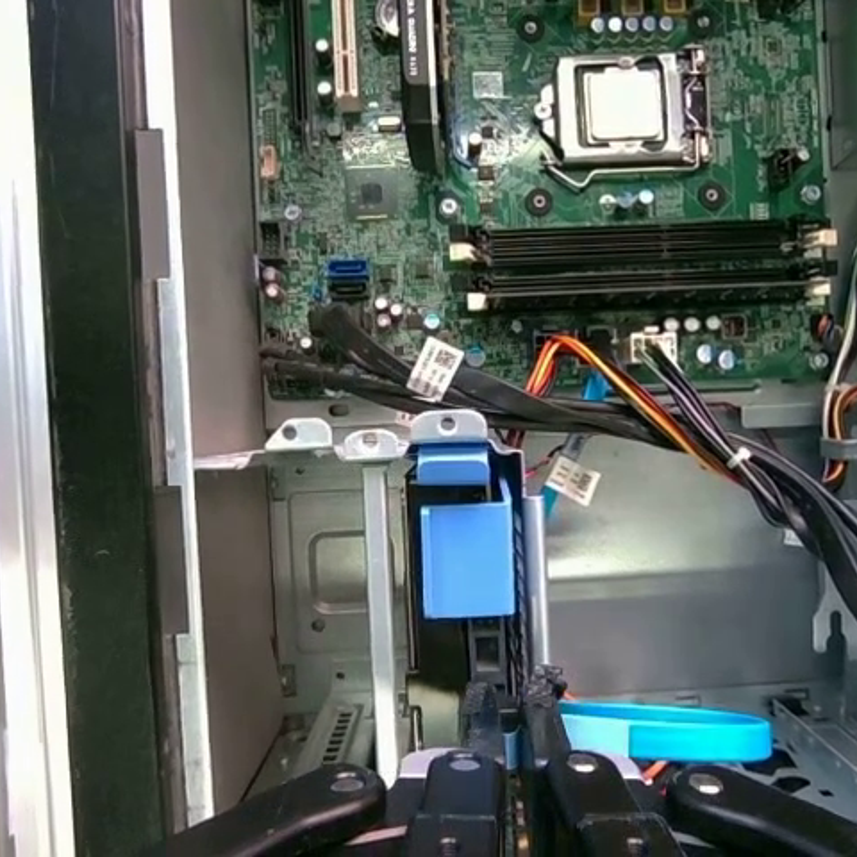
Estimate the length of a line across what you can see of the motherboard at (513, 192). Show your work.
Actual span ~ 24.2 cm
Endpoints: (257, 192), (823, 192)
Span in pixels = 823 - 257 = 566 px
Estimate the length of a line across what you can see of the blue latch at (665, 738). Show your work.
Actual span ~ 1.2 cm
Endpoints: (664, 759), (667, 705)
Span in pixels = sqrt((667 - 664)**2 + (759 - 705)**2) = 54 px
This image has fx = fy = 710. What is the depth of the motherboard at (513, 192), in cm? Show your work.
Depth = focal length * actual span / span in pixels = 710 * 24.2 / 566 = 30.4 cm
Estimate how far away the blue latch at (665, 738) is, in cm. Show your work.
Depth = focal length * actual span / span in pixels = 710 * 1.2 / 54 = 15.8 cm
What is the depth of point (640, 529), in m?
0.32
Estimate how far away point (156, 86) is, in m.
0.15
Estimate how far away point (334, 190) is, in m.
0.30
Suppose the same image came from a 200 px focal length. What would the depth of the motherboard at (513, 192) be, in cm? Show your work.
Depth = focal length * actual span / span in pixels = 200 * 24.2 / 566 = 8.6 cm
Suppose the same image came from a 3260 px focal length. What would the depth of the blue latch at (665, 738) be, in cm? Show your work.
Depth = focal length * actual span / span in pixels = 3260 * 1.2 / 54 = 72.4 cm
